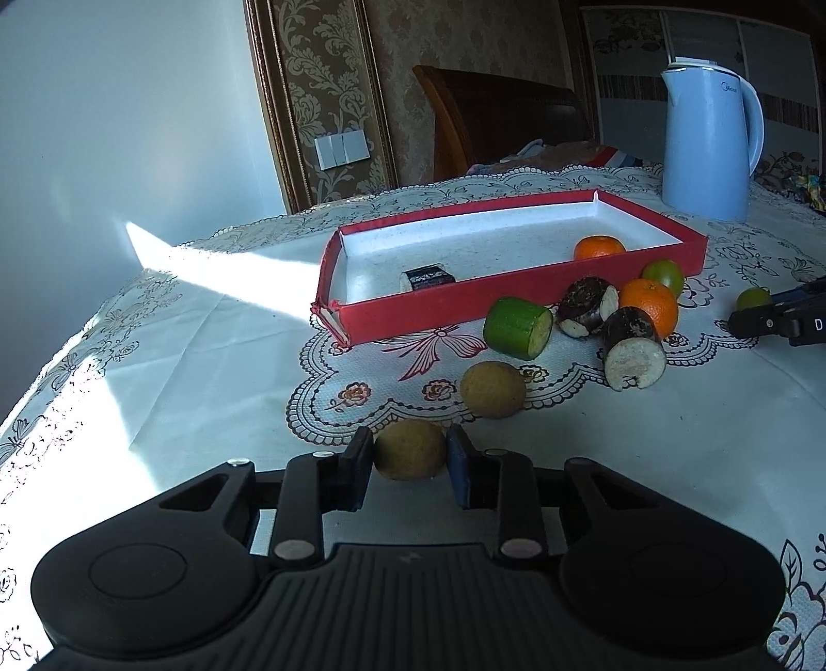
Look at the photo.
> Tell me the x, y and z of the light blue kettle as seen from the camera, in cm, with x forward, y right, z down.
(34.9, 41.2, -26.2)
